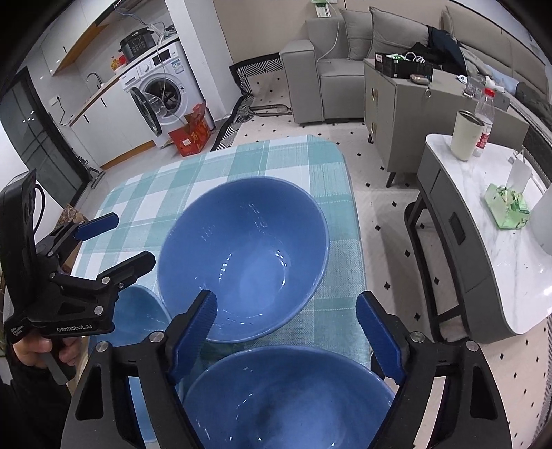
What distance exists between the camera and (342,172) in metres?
0.321

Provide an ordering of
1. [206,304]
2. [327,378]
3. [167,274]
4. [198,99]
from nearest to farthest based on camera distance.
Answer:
1. [206,304]
2. [327,378]
3. [167,274]
4. [198,99]

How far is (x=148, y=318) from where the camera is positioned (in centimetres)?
19.7

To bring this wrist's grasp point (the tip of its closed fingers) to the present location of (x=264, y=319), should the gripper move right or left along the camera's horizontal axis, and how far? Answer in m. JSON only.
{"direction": "left", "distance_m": 0.022}

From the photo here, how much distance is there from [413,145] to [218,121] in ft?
4.630

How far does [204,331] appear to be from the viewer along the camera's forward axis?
0.296 feet

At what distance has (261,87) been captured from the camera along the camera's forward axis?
1591 millimetres

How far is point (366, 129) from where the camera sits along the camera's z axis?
1.108m

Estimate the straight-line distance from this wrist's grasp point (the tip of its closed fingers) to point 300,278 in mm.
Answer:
71

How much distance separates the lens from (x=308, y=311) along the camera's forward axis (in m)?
0.222

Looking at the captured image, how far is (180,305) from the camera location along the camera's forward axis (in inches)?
6.87

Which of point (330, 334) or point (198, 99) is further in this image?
point (198, 99)

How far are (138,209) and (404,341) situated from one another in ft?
1.671

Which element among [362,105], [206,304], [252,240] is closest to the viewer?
[206,304]

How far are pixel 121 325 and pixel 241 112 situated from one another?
69.03 inches

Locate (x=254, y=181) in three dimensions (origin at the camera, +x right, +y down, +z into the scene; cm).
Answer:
(-3.3, -6.1, 21.8)

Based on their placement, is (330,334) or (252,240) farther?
(252,240)

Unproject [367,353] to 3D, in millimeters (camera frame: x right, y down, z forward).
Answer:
(84, 117, 184)

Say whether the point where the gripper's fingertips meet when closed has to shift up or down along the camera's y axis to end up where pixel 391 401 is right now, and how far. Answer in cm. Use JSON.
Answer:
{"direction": "down", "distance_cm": 6.8}

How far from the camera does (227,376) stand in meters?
0.135

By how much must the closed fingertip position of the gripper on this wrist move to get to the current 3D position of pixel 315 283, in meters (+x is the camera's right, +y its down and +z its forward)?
(0.020, -0.005, 0.020)

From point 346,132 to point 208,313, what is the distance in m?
1.294

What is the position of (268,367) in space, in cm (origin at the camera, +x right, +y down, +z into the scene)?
(-1.3, 9.8, 14.1)

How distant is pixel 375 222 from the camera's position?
30.29 inches

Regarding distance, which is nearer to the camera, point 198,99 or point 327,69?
point 327,69

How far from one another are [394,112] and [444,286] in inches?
24.09

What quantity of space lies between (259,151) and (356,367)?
15.47 inches
